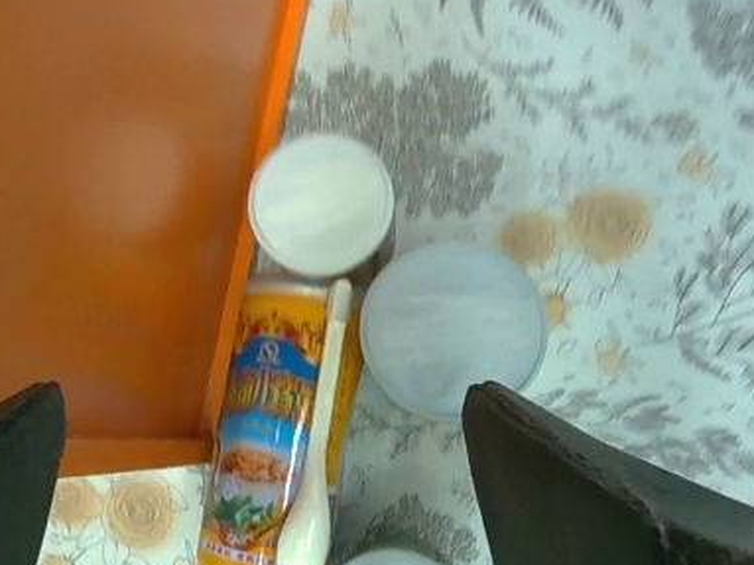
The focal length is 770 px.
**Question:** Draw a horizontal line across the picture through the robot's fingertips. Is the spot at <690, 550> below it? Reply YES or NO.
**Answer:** YES.

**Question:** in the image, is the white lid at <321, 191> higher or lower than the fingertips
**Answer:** In the image, the white lid at <321, 191> appears higher than the fingertips.

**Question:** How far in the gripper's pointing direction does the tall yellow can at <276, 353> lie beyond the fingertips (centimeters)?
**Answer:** 12.5 cm forward.

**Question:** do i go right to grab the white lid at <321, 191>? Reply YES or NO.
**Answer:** YES

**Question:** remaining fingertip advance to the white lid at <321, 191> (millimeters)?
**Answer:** Roughly 181 mm ahead of the tips.

